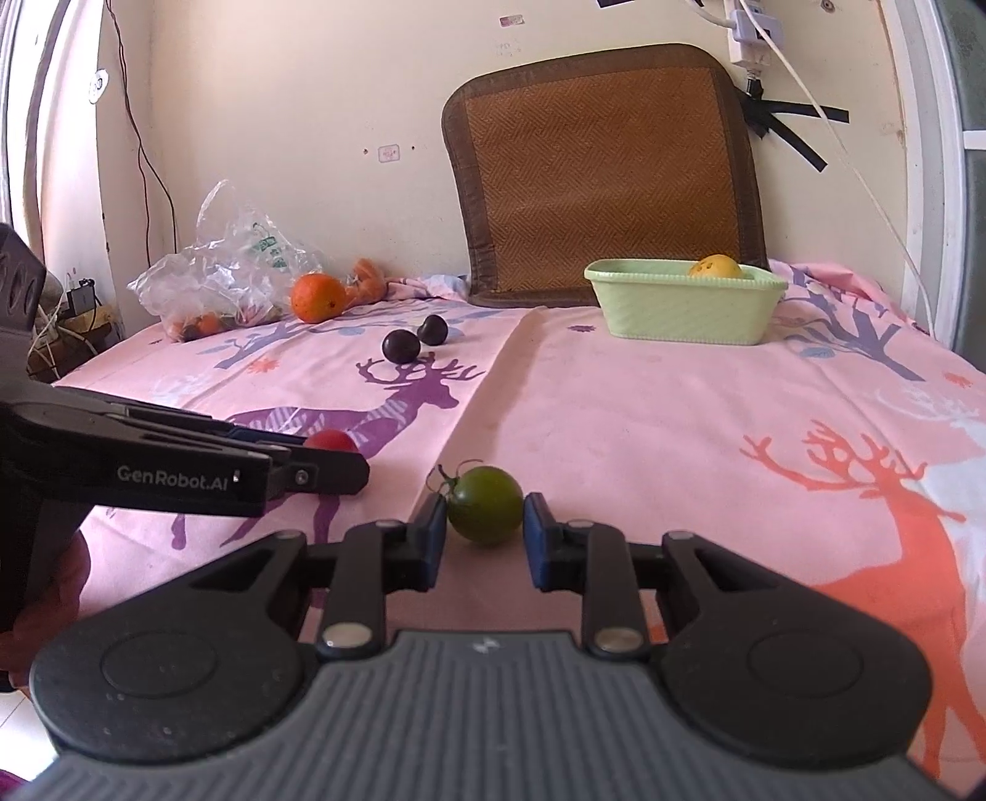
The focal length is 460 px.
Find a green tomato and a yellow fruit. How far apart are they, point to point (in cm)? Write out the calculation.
Green tomato: at (484, 496), depth ≈ 14.0 cm
Yellow fruit: at (720, 265), depth ≈ 38.8 cm
Difference across the image ≈ 27.7 cm
Depth difference = 38.8 − 14.0 = 24.8 cm
Straight-line distance = √(difference across the image² + depth difference²) = √(27.7² + 24.8²) = 37.2 cm
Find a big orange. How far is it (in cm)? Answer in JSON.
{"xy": [316, 296], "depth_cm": 50.0}
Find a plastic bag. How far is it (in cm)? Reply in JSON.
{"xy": [234, 279], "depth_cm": 56.5}
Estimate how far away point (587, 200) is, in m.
0.524
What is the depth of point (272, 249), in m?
0.586
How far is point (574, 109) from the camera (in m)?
0.481
